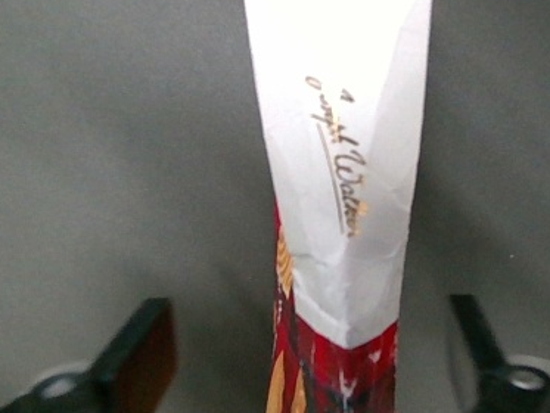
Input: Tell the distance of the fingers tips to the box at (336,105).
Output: The gap is 7.6cm.
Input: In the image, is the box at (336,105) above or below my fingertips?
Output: In the image, the box at (336,105) is above the fingertips.
